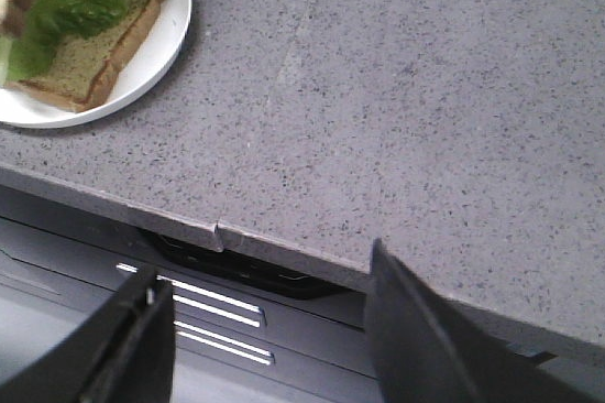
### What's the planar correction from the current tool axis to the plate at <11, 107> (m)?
Left by 0.169 metres / down by 0.029 metres.

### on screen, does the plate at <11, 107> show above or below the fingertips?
Above.

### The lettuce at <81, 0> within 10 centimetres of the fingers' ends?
Nope.

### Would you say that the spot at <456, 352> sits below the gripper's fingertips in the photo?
Yep.

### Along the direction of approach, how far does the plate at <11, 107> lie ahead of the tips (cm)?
25.4 centimetres.

